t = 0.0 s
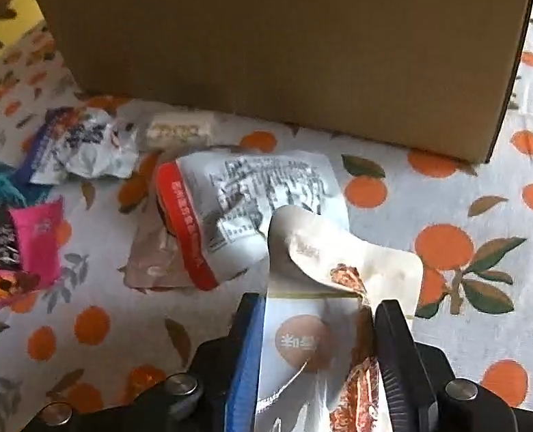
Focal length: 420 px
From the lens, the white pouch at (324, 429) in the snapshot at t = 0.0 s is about 0.097 m away.
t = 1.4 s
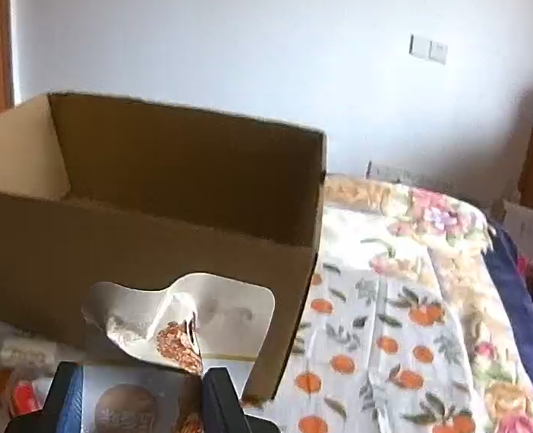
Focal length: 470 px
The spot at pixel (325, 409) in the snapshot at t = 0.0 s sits 0.100 m from the camera.
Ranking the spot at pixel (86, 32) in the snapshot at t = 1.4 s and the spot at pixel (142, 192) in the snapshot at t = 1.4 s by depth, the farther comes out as the spot at pixel (86, 32) in the snapshot at t = 1.4 s.
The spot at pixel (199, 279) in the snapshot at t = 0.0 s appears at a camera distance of 0.185 m.
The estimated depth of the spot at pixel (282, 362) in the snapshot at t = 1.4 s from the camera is 0.282 m.
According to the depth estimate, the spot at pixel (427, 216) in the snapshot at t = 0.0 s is 0.188 m from the camera.
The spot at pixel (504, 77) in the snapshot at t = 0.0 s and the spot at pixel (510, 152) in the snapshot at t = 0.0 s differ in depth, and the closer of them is the spot at pixel (504, 77) in the snapshot at t = 0.0 s.
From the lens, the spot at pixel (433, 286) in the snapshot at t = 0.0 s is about 0.168 m away.
